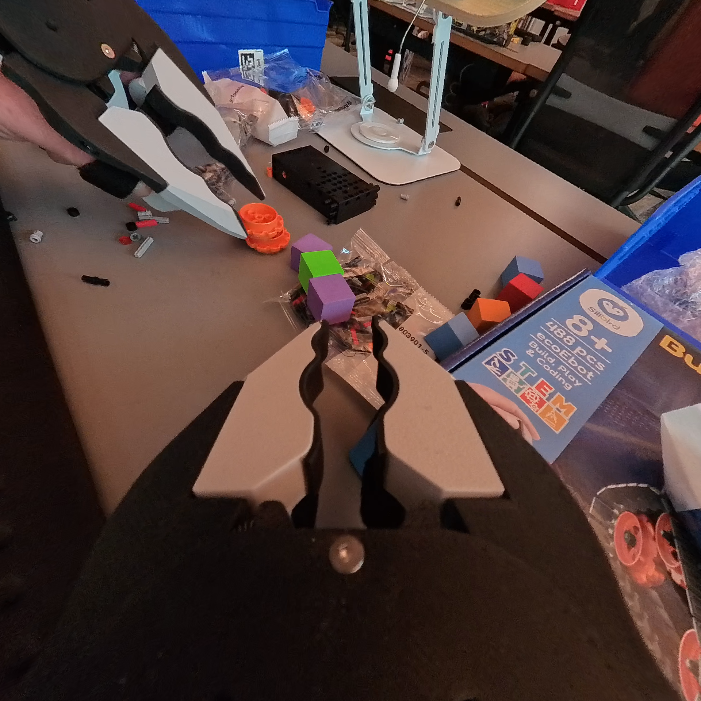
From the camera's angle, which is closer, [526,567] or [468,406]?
[526,567]

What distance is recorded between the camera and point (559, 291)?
8.37 inches

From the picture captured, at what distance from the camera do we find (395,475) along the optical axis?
7.2 cm

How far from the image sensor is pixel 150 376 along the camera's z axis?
185 millimetres

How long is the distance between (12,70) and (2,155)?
229mm

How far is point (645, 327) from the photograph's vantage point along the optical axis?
0.205 meters

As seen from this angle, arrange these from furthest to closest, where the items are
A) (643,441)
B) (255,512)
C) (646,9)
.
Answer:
1. (646,9)
2. (643,441)
3. (255,512)

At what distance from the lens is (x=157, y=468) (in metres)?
0.067

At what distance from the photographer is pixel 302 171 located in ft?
1.021

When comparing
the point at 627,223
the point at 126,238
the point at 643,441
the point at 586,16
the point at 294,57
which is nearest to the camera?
the point at 643,441

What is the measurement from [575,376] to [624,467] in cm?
4.9

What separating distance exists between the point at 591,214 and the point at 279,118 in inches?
17.81

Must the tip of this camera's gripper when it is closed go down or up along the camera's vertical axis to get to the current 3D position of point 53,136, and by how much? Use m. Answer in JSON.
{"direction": "up", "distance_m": 0.106}

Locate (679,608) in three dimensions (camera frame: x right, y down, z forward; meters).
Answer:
(0.121, 0.095, 0.108)

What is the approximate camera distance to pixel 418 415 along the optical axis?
0.081m

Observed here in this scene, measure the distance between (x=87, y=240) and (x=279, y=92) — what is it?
29.8 centimetres

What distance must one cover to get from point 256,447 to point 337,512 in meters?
0.112

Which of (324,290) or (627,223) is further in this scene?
(627,223)

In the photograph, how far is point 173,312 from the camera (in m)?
0.214

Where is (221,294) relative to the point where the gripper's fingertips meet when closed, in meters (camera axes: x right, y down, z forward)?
(-0.102, -0.029, 0.079)

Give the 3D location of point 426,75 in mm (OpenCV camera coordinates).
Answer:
(650, -2362, 2522)

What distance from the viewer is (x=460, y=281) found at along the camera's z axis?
292mm

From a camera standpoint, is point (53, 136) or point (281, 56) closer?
point (53, 136)

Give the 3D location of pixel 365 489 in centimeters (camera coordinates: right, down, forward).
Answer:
(0.8, 7.9, 16.8)

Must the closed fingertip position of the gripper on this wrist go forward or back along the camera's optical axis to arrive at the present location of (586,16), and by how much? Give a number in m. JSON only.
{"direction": "forward", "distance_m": 0.759}

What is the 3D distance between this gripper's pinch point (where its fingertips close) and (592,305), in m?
0.181

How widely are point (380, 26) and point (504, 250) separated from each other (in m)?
2.380
